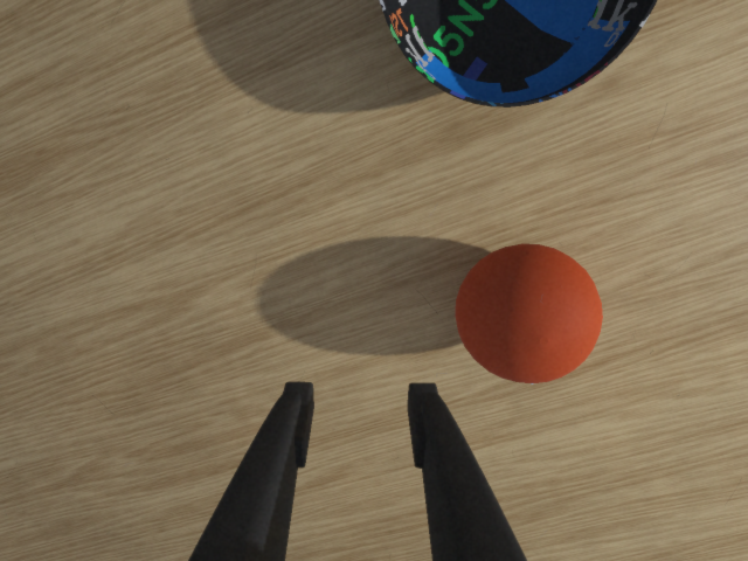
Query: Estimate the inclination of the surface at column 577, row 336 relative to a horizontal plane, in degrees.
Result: 26
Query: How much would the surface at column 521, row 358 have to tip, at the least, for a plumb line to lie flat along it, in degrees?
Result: 68
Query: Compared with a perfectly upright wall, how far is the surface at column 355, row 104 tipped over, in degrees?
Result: 90
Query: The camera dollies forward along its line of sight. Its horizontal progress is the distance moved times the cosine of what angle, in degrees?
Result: 73
